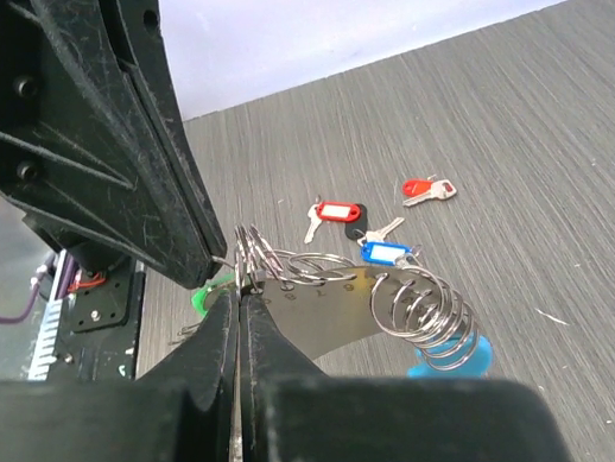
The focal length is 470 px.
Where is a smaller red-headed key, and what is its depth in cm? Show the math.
Position in the image: (328, 211)
Opposite edges: (317, 211), (360, 211)
Span in the image = 360 - 317 = 43 px
Actual span ≈ 4.6 cm
Distance from the camera = focal length × actual span / span in the image = 470 × 4.6 / 43 = 50.3 cm
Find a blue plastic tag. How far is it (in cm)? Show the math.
Position in the image: (378, 253)
Opposite edges: (361, 251), (403, 256)
Span in the image = √((403 - 361)² + (256 - 251)²) = 42 px
Actual span ≈ 4.1 cm
Distance from the camera = focal length × actual span / span in the image = 470 × 4.1 / 42 = 45.9 cm
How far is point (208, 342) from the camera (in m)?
0.100
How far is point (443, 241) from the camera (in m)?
0.444
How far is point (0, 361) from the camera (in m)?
0.528
